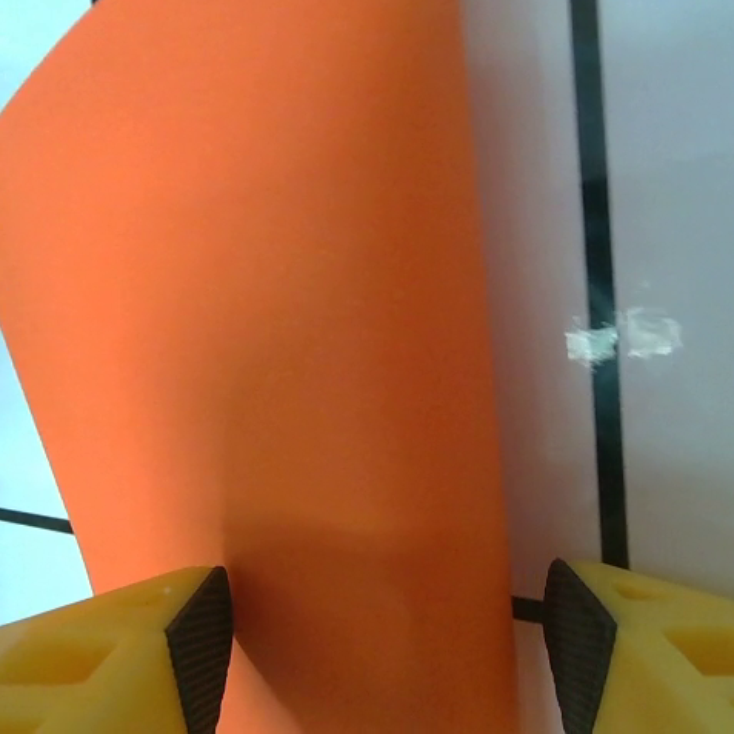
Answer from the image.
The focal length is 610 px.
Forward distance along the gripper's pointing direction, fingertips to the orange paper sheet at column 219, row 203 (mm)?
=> Estimated 26 millimetres.
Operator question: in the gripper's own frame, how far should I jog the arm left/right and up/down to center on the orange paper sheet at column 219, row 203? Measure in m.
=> The gripper should go 0.026 metres left and 0.054 metres up.
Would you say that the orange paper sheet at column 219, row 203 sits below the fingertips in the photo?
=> No.
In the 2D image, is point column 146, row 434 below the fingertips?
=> No.
